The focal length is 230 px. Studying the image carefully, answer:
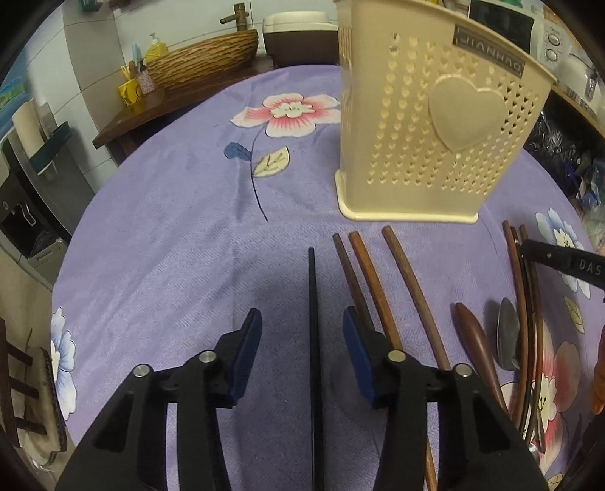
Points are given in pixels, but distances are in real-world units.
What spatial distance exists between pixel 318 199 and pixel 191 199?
114mm

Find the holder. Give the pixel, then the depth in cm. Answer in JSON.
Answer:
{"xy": [435, 151], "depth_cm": 11.4}

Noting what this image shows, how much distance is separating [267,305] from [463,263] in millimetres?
146

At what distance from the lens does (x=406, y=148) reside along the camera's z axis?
11.6cm

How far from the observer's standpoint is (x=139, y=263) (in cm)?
15.6

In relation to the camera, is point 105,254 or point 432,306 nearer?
point 432,306

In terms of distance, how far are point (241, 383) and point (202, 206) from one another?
0.509 feet

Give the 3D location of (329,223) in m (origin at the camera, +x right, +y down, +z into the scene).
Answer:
(0.020, -0.023, 0.169)

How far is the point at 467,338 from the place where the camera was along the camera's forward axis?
11.1 cm

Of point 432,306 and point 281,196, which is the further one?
point 281,196

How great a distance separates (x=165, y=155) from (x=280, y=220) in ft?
0.679

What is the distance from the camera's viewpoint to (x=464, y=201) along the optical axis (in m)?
0.149

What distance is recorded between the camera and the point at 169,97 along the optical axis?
1.572 feet

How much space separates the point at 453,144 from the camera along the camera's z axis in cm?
10.7

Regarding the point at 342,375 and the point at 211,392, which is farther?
the point at 342,375

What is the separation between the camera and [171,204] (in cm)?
18.9

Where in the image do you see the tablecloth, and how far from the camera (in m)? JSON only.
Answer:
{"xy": [170, 227], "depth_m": 0.174}

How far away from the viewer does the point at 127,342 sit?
0.398 feet

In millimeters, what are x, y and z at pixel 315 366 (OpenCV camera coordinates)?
(7, 61, 116)
